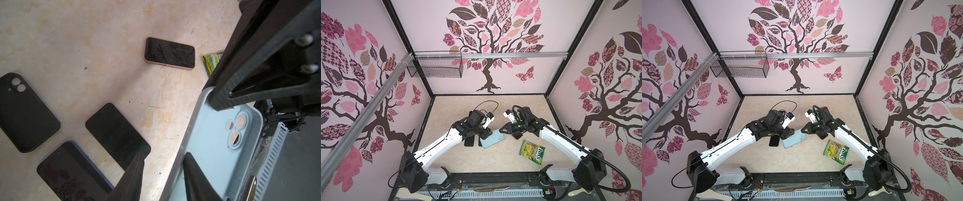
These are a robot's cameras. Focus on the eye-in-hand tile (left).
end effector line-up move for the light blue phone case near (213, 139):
4.9 cm to the right, 0.6 cm up
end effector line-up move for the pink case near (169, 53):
2.5 cm to the right, 4.6 cm up
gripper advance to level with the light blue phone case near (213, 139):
1.6 cm
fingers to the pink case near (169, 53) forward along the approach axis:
27.2 cm
